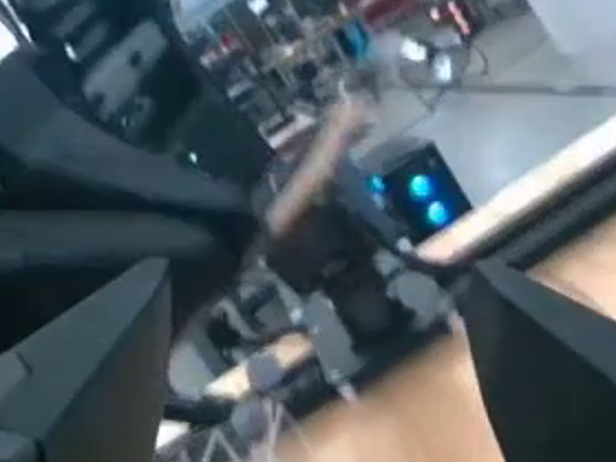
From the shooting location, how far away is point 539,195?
2.347 ft

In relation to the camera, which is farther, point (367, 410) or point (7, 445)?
point (367, 410)

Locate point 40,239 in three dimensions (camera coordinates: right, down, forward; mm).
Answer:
(-50, 2, 131)

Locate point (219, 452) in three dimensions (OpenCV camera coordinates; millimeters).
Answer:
(-60, 146, 483)

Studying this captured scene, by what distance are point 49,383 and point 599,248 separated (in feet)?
1.94

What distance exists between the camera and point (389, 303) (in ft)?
2.09

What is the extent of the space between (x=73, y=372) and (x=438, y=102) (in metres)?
4.80

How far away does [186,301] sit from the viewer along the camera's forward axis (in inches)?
4.83

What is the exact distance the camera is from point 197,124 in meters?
0.23

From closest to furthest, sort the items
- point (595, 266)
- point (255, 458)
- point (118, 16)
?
point (118, 16) → point (255, 458) → point (595, 266)

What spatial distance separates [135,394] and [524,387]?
47 millimetres

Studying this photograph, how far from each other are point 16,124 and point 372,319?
1.643 ft

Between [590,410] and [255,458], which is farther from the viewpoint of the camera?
[255,458]

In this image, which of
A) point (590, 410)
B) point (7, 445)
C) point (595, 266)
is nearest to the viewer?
point (7, 445)

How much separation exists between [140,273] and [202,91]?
0.15 metres

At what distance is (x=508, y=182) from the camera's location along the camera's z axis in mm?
3121

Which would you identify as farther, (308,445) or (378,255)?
(378,255)

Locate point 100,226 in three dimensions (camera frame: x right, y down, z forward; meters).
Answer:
(-0.039, -0.001, 0.132)

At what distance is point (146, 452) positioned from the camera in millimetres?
91

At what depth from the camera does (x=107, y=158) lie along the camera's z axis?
0.14m

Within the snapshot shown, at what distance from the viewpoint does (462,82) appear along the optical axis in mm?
4631

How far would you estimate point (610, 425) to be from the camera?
7.6 centimetres

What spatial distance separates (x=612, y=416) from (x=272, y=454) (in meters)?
0.39
